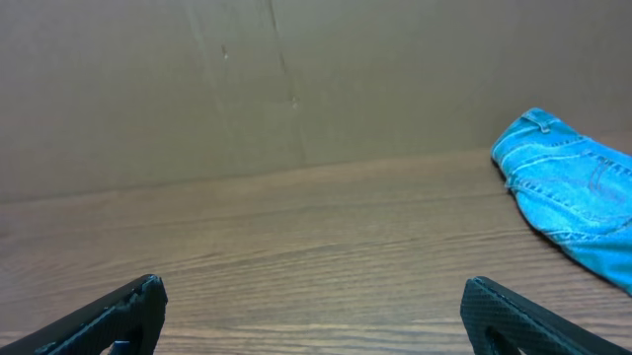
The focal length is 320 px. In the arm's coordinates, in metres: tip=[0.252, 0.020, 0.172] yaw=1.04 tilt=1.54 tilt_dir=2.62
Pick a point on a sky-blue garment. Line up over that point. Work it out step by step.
Sky-blue garment: at (567, 173)
Going straight down, the gripper lands: below the image
Error right in the image ≈ 0.296 m
Error up in the image ≈ 0.296 m
Image right, in the arm's axes = (cos(yaw), sin(yaw)) = (cos(1.04), sin(1.04)) = (0.506, 0.862)
Image up, in the arm's axes = (-sin(yaw), cos(yaw)) = (-0.862, 0.506)
Move = error right × image right + error up × image up = 0.296 × (0.506, 0.862) + 0.296 × (-0.862, 0.506) = (-0.105, 0.405) m
Target = tip + move = (0.252, 0.020) + (-0.105, 0.405) = (0.147, 0.425) m
Distance to move = √((-0.105)² + 0.405²) = 0.418 m
Already lined up (within 0.02 m)? 0.418 ≥ 0.02, so no
